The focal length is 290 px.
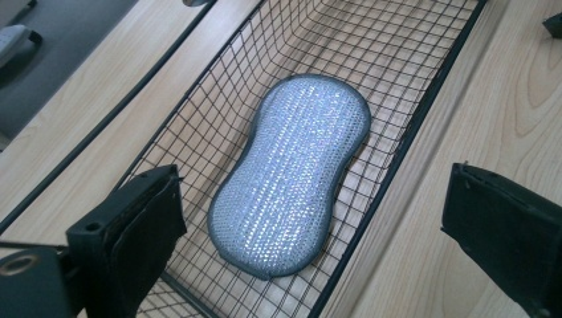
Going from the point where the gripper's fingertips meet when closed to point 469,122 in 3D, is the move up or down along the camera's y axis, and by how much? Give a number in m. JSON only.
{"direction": "up", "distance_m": 0.037}

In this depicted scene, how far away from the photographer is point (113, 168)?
293 millimetres

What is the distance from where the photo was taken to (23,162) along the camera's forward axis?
1.074ft

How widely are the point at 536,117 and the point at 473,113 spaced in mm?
42

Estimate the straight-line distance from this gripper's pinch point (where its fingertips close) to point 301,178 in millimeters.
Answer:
108

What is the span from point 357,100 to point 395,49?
0.251ft

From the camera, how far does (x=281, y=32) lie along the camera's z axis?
30.5 centimetres

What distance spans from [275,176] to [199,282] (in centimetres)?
10.3

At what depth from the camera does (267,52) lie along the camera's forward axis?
0.299m

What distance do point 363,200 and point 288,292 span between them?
0.089 metres

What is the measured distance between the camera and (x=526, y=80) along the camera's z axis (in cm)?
22.9

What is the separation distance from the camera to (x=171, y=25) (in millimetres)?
355

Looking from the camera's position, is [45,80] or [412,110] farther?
[45,80]

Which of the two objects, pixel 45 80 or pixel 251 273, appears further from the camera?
pixel 45 80

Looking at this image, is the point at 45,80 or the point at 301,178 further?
the point at 45,80

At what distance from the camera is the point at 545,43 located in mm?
236

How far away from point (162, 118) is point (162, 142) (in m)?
0.031

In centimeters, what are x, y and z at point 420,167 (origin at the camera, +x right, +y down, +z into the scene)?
(10.8, 0.6, 22.2)

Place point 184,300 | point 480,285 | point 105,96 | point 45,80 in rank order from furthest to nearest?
point 45,80, point 105,96, point 184,300, point 480,285

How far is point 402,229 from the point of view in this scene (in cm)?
20.9

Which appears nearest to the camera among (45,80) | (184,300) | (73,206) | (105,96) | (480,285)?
(480,285)

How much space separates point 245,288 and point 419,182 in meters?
0.154

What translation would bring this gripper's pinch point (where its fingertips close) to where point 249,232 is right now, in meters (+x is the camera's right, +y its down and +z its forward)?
(-0.033, 0.047, 0.101)

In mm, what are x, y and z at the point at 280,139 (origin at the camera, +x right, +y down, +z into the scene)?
(-1, -16, 236)

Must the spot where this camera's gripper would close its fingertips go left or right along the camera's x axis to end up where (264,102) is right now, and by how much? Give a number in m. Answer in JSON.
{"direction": "left", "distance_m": 0.025}

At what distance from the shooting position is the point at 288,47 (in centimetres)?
29.7

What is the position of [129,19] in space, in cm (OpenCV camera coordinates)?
(-20.3, -18.7, 38.0)
